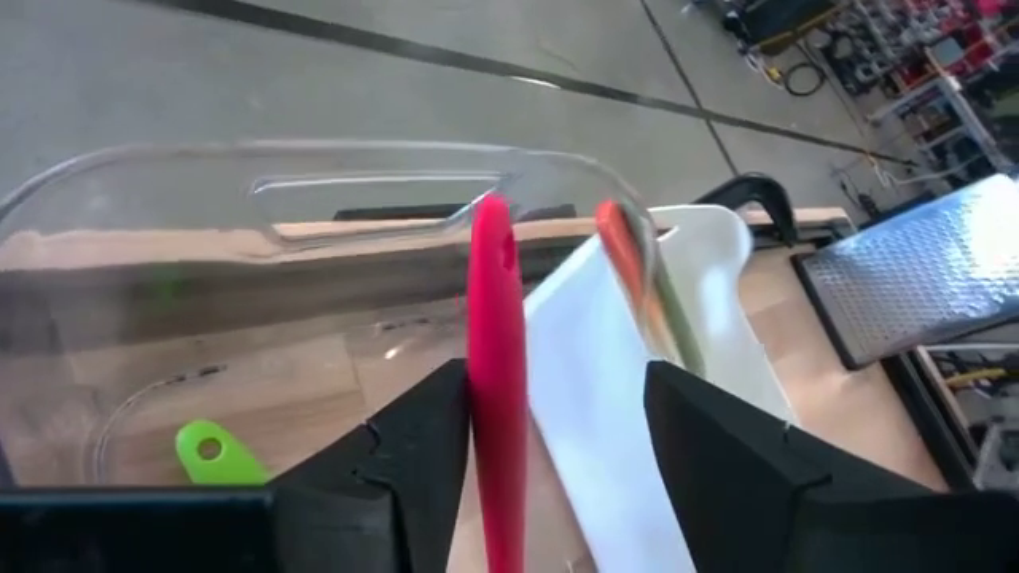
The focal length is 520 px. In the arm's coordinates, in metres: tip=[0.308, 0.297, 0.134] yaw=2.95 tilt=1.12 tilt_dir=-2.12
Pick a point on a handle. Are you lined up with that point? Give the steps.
Handle: pixel (495, 350)
Going straight down, the gripper lands at: (354, 502)
Offset right in the picture ~ -0.021 m (measured in the arm's xy plane; from this camera angle, the point appears right of the landing spot)
Offset up in the picture ~ -0.003 m
Picture right, in the arm's axes = (cos(yaw), sin(yaw)) = (cos(2.95), sin(2.95)) = (-0.982, 0.190)
Picture up, in the arm's axes = (-sin(yaw), cos(yaw)) = (-0.190, -0.982)
Move = offset right * picture right + offset up * picture up = -0.021 * (-0.982, 0.190) + (-0.003) * (-0.190, -0.982) = (0.021, -0.001) m
New position = tip + move = (0.308, 0.297) + (0.021, -0.001) = (0.329, 0.296) m
Length of the move = sqrt(0.021**2 + (-0.001)**2) = 0.021 m
Lined up (within 0.02 m)? 0.021 >= 0.02, so no
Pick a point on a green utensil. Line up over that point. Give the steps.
Green utensil: pixel (209, 451)
Going straight down, the gripper lands at: (354, 502)
Offset right in the picture ~ -0.051 m
Offset up in the picture ~ 0.005 m
Picture right, in the arm's axes = (cos(yaw), sin(yaw)) = (cos(2.95), sin(2.95)) = (-0.982, 0.190)
Picture up, in the arm's axes = (-sin(yaw), cos(yaw)) = (-0.190, -0.982)
Move = offset right * picture right + offset up * picture up = -0.051 * (-0.982, 0.190) + 0.005 * (-0.190, -0.982) = (0.049, -0.015) m
New position = tip + move = (0.308, 0.297) + (0.049, -0.015) = (0.357, 0.282) m
Length of the move = sqrt(0.049**2 + (-0.015)**2) = 0.051 m
Lined up before the move (within 0.02 m)? 0.051 >= 0.02, so no
